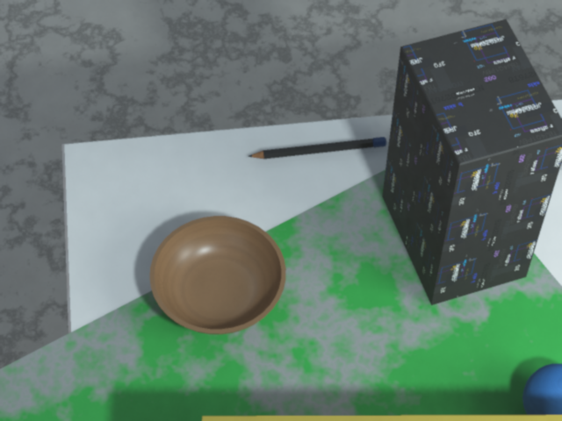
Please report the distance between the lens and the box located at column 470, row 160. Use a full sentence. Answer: The box located at column 470, row 160 has a depth from the camera of 75.8 centimeters.
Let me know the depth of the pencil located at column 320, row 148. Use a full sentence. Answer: The camera depth at the pencil located at column 320, row 148 is 95.2 centimeters.
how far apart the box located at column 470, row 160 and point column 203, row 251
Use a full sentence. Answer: Measured point to point, the box located at column 470, row 160 and point column 203, row 251 are 22.1 centimeters apart.
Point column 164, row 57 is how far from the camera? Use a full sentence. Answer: The distance between the lens and point column 164, row 57 is 183.8 centimeters.
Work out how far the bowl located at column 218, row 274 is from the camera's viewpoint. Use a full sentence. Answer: The camera is separated from the bowl located at column 218, row 274 by 89.8 centimeters.
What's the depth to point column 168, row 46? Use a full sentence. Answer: The z-distance from the camera to point column 168, row 46 is 184.8 centimeters.
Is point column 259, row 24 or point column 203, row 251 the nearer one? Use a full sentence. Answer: Depth-wise, of point column 259, row 24 and point column 203, row 251, the nearer is point column 203, row 251.
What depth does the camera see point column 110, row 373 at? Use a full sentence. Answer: As far as I can tell, point column 110, row 373 is 86.4 centimeters from the camera.
